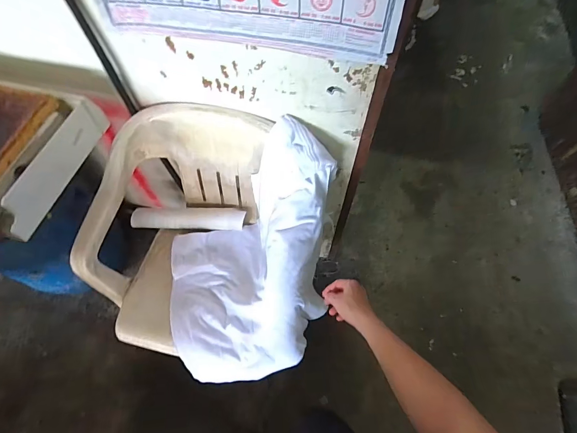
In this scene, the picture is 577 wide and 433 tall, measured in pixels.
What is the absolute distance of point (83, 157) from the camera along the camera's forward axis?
74.4cm

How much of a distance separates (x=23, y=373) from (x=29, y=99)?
3.470ft

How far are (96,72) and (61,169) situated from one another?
368mm

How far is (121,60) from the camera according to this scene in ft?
2.463

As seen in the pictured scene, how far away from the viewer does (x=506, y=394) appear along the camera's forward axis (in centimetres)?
122.1

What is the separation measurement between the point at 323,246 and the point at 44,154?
0.974m

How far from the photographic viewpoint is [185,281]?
923mm

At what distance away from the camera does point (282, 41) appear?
59.3 centimetres

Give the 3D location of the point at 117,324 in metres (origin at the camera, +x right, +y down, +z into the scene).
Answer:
(-0.463, 0.291, 0.872)

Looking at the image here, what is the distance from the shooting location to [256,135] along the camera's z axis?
815 millimetres

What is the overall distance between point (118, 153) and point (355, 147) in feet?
2.031

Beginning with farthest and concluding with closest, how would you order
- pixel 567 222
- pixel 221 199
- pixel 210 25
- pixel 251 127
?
pixel 567 222, pixel 221 199, pixel 251 127, pixel 210 25

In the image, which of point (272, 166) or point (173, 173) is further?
point (173, 173)

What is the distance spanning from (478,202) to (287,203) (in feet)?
3.918

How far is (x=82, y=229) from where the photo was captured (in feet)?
2.610

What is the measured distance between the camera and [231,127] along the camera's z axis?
82.3 cm

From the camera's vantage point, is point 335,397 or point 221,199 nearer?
point 221,199

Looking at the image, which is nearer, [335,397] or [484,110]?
[335,397]

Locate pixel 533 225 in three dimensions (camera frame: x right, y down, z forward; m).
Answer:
(1.105, 0.042, 1.453)

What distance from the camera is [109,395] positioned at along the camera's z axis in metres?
1.153

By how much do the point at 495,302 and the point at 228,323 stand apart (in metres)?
1.133

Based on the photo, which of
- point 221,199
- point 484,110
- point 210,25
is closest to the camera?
point 210,25

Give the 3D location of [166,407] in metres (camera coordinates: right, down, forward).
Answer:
(-0.432, 0.675, 1.143)
